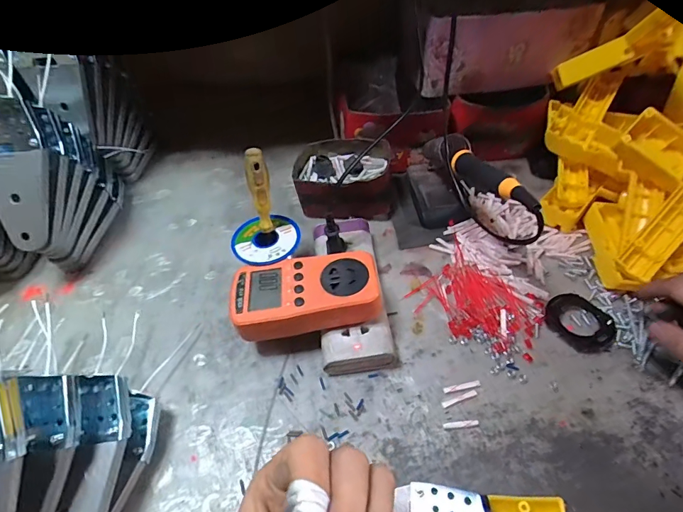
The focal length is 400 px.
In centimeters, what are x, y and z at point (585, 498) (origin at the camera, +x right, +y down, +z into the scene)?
(17.3, 17.2, 27.4)

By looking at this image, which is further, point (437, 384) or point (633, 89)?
point (633, 89)

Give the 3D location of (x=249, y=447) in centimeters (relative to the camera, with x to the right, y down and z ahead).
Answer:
(-7.3, 15.3, 31.7)

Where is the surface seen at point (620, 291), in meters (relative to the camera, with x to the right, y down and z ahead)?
(0.273, 0.035, 0.383)

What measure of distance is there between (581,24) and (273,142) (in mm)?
467

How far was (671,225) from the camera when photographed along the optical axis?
0.375 meters

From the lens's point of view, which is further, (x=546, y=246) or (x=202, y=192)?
(x=202, y=192)

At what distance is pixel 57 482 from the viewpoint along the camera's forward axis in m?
0.250

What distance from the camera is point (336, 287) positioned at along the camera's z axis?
0.343 metres

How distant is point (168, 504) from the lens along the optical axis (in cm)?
29.3

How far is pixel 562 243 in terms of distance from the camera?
44.3 cm

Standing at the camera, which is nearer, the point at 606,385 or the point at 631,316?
the point at 606,385

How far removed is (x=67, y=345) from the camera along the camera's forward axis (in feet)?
1.295

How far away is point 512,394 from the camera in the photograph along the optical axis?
1.093 feet

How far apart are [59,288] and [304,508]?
419mm

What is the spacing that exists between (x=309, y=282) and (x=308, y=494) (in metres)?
0.209

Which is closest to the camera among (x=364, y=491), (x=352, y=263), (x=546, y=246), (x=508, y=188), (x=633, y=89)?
(x=364, y=491)

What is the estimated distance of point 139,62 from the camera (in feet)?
2.055

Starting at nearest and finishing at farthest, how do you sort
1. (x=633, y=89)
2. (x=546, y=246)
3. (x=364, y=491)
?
(x=364, y=491), (x=546, y=246), (x=633, y=89)

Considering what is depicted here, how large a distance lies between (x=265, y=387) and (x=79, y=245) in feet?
0.905

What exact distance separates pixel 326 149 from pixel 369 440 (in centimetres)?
35.1

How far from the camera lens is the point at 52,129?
0.406 metres

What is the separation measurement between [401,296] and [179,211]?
30.9 cm
